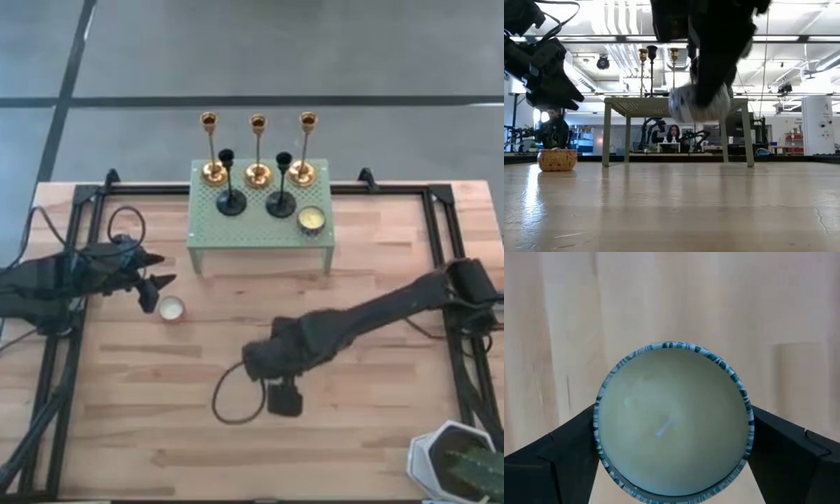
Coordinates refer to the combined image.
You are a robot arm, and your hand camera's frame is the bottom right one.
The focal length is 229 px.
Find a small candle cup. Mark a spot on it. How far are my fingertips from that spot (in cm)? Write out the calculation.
Where the fingertips would meet: pixel (675, 415), depth ≈ 10.9 cm
Small candle cup: pixel (672, 418), depth ≈ 8.9 cm
Forward = object depth − fingertip depth = 8.9 − 10.9 = -2.0 cm
Right of the fingertips ≈ -0.3 cm
Down from the fingertips ≈ -0.2 cm
Straight-line distance = √(forward² + right² + down²) = √((-2.0)² + (-0.3)² + (-0.2)²) = 2.0 cm
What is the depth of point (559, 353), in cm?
18.0
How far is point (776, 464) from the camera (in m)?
0.076
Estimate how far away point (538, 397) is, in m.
0.185
